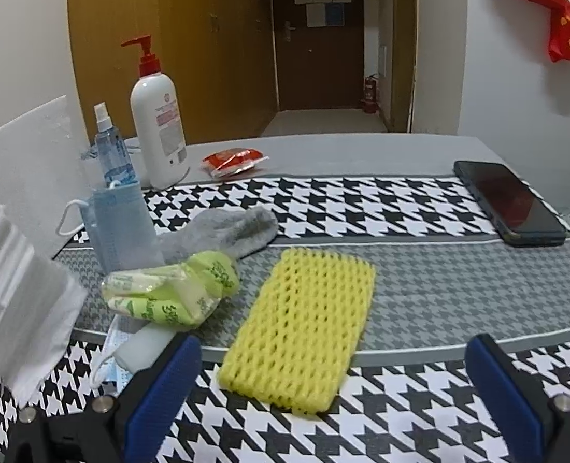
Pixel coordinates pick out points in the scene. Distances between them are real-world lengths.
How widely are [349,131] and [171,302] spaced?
2977mm

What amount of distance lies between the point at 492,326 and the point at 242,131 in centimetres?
252.1

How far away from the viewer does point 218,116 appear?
1976 millimetres

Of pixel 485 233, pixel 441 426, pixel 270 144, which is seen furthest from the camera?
pixel 270 144

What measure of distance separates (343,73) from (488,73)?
2.755 m

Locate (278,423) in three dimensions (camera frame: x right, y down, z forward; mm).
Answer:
(-6, 98, 142)

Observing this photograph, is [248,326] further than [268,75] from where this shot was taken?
No

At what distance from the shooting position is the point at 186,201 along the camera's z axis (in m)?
0.359

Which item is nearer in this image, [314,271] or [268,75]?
[314,271]

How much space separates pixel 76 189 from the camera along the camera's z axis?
0.336 m

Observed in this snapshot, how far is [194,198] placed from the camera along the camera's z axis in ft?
1.179

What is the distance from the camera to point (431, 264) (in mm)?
224

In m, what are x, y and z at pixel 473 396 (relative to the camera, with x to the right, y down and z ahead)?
(0.099, 0.090, 0.133)

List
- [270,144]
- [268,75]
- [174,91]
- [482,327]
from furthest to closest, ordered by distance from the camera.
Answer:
[268,75]
[270,144]
[174,91]
[482,327]

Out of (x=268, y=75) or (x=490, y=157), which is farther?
(x=268, y=75)

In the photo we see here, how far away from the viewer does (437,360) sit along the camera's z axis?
0.516 feet

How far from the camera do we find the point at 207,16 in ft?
5.213

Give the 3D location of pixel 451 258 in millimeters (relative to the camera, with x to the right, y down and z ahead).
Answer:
(131, 21, 227)

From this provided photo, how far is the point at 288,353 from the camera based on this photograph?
0.160 metres

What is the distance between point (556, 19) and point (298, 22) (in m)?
3.052

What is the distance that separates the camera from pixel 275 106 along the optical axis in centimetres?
364.2

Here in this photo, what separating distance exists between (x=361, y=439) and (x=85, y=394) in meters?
0.175

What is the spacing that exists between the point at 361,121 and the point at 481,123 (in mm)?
2211
